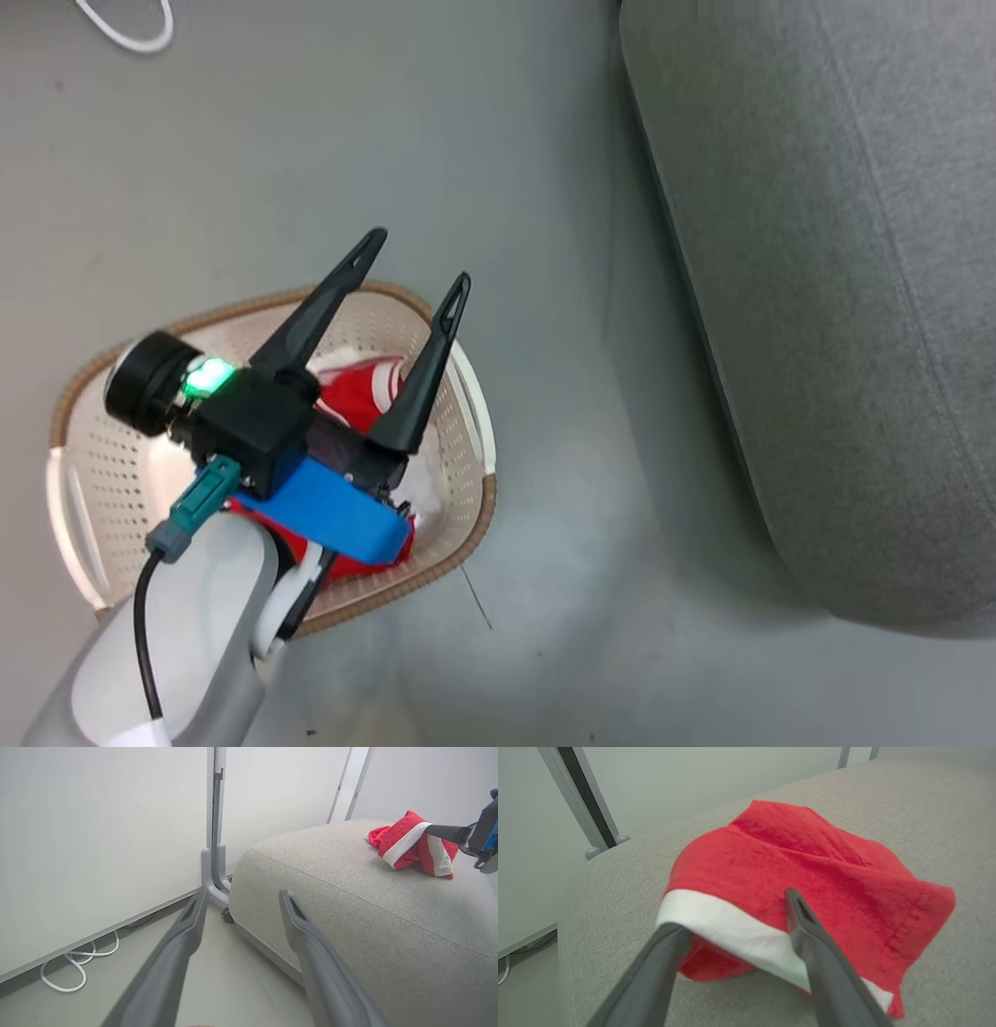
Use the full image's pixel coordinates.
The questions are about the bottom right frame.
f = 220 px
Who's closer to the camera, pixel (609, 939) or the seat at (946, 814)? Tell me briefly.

The closer one is pixel (609, 939).

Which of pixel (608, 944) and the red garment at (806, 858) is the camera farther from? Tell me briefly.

Pixel (608, 944) is more distant.

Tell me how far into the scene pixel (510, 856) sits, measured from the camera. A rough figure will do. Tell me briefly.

43 cm or so.

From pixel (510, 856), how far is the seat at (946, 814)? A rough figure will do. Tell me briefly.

My estimate is 82 cm.

